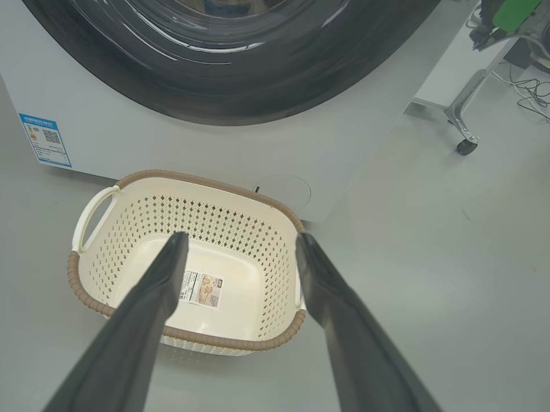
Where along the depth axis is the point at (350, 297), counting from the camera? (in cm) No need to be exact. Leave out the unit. 8
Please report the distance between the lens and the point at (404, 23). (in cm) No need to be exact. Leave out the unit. 28
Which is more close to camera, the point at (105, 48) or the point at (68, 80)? point at (105, 48)
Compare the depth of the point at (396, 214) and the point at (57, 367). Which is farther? point at (396, 214)
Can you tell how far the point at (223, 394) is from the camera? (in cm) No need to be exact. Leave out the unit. 38
